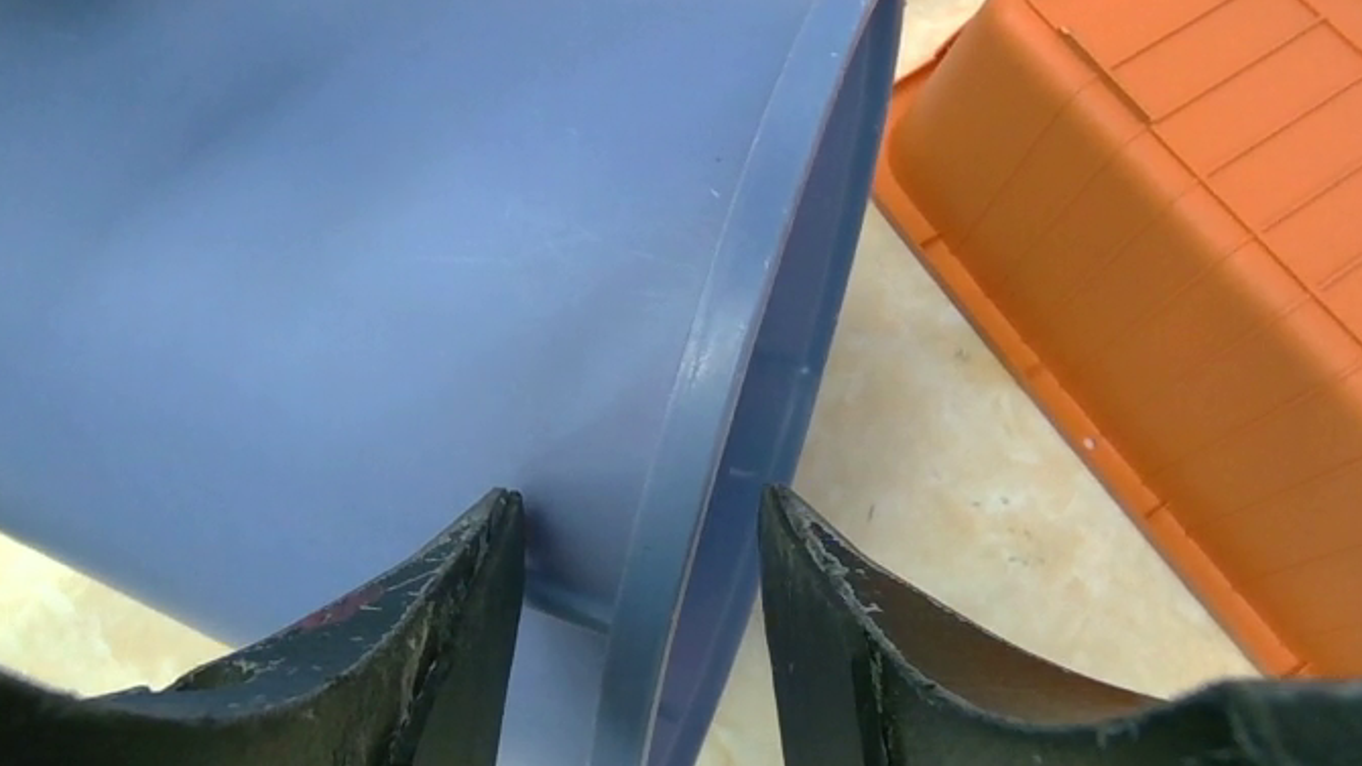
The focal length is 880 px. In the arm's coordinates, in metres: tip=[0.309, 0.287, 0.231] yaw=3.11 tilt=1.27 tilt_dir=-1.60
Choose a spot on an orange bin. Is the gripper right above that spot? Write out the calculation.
Orange bin: at (1200, 187)
Spot straight below the gripper: (642, 509)
Error right in the image ~ 0.188 m
Error up in the image ~ 0.140 m
Image right, in the arm's axes = (cos(yaw), sin(yaw)) = (cos(3.11), sin(3.11)) = (-1.000, 0.032)
Image up, in the arm's axes = (-sin(yaw), cos(yaw)) = (-0.032, -1.000)
Move = error right * image right + error up * image up = 0.188 * (-1.000, 0.032) + 0.140 * (-0.032, -1.000) = (-0.192, -0.134) m
Goal = tip + move = (0.309, 0.287) + (-0.192, -0.134) = (0.117, 0.153) m
Distance to move = sqrt((-0.192)**2 + (-0.134)**2) = 0.234 m
Lined up (within 0.02 m)? 0.234 >= 0.02, so no
